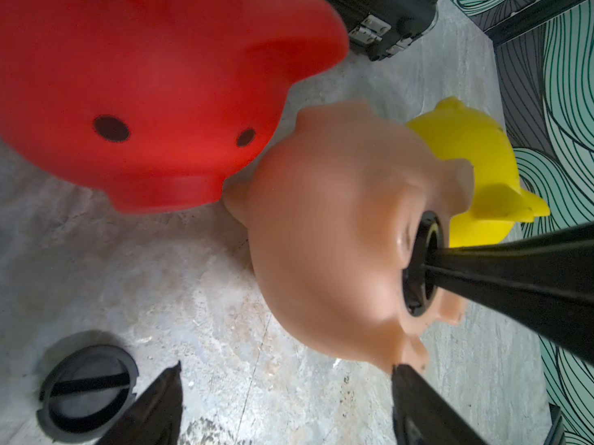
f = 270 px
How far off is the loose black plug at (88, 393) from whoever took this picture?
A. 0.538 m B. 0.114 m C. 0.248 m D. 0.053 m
B. 0.114 m
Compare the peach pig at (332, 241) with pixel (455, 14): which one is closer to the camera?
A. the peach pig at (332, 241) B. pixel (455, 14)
A. the peach pig at (332, 241)
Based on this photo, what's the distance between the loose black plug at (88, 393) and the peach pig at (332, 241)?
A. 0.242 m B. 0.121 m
B. 0.121 m
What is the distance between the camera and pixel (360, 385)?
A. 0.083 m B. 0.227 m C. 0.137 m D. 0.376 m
B. 0.227 m
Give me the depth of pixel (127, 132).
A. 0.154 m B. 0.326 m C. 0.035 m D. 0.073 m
D. 0.073 m
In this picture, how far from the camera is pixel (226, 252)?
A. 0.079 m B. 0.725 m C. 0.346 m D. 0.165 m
D. 0.165 m
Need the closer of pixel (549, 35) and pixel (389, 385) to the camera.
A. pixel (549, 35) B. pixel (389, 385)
B. pixel (389, 385)
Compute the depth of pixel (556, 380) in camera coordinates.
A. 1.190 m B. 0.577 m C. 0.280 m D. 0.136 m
B. 0.577 m
